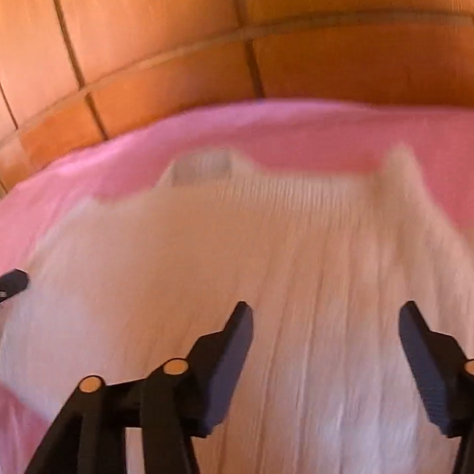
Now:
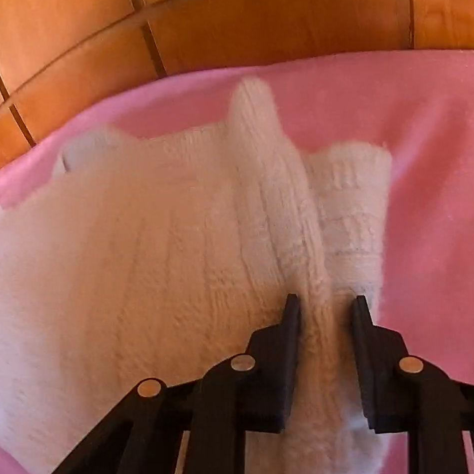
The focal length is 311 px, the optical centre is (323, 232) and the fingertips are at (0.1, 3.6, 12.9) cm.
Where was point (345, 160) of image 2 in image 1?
out of view
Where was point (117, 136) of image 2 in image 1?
[241, 160]
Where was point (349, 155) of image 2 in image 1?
out of view
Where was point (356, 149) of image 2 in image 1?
out of view
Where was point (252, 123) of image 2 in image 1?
[412, 193]
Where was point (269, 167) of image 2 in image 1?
[427, 231]
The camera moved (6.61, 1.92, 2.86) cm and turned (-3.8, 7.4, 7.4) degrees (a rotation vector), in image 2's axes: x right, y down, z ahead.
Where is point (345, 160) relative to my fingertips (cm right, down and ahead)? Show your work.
Same point in image 1: out of view, so can't triangulate
Depth ≈ 14.8 cm
Right of the camera = (x - centre x) × depth / focal length = (345 - 323) × 14.8 / 311 = 1.0 cm
Down from the camera = (y - centre y) × depth / focal length = (160 - 232) × 14.8 / 311 = -3.4 cm
Offset = (right, down, depth) - fingertips = (1.0, -3.4, 14.8) - (0.1, 3.6, 12.9) = (0.9, -7.0, 1.9) cm
Between the fingers? no
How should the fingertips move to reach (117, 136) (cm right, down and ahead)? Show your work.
Same point in image 1: (241, 160)
Lens distortion: too large to triangulate
Depth ≈ 21.8 cm
Right of the camera ≈ -18.0 cm
Down from the camera ≈ -8.4 cm
Offset = (right, down, depth) - fingertips = (-18.0, -8.4, 21.8) - (0.1, 3.6, 12.9) = (-18.1, -12.0, 8.9) cm
Between the fingers? no
